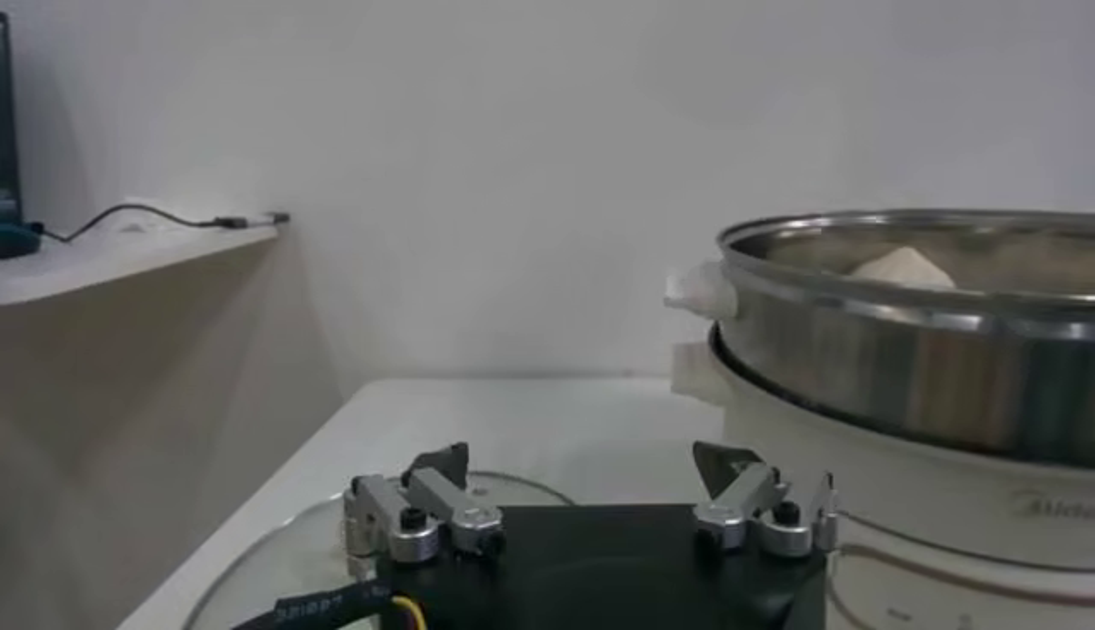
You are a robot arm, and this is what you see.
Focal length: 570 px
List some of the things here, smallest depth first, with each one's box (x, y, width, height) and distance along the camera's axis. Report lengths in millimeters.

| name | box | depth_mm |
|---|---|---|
| stainless steel steamer pot | [719, 209, 376, 258] | 235 |
| white electric cooker | [674, 342, 421, 288] | 270 |
| white shelf | [0, 226, 277, 80] | 506 |

